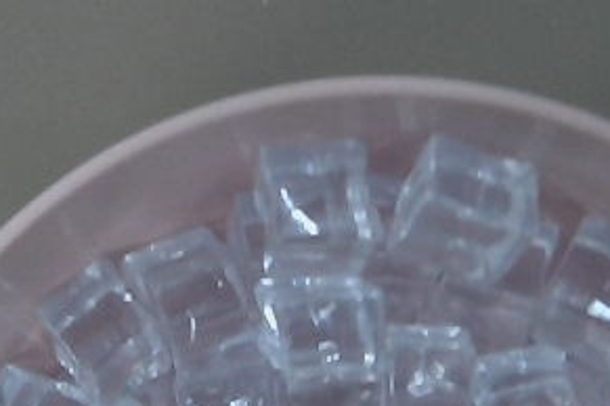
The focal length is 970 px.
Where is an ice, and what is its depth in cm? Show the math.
Position in the image: (466, 216)
Endpoints: (404, 185), (528, 237)
Size in pixels = √((528 - 404)² + (237 - 185)²) = 134 px
Actual size ≈ 2.7 cm
Depth = focal length × actual size / size in pixels = 970 × 2.7 / 134 = 19.5 cm
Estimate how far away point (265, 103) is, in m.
0.184
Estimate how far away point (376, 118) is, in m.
0.191
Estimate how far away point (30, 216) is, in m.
0.182
